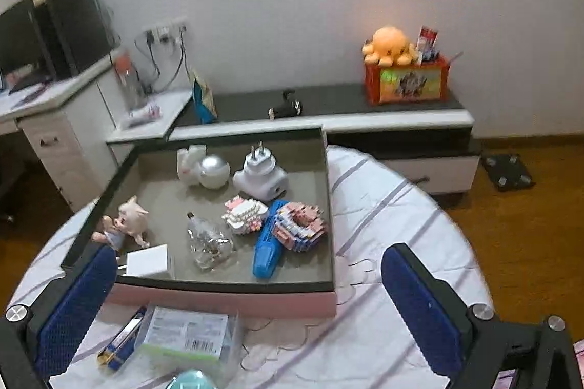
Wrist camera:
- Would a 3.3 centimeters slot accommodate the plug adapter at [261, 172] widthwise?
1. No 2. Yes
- 1
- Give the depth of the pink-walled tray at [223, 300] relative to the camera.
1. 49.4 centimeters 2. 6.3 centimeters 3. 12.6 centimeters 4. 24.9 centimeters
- 4
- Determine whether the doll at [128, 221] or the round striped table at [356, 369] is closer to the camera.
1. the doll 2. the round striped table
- 2
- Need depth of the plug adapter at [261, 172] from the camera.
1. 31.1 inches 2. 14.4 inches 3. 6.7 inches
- 2
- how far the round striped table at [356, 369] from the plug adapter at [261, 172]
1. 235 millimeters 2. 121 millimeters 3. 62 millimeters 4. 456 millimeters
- 1
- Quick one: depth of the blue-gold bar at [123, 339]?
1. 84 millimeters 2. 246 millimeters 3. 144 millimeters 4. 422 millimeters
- 2
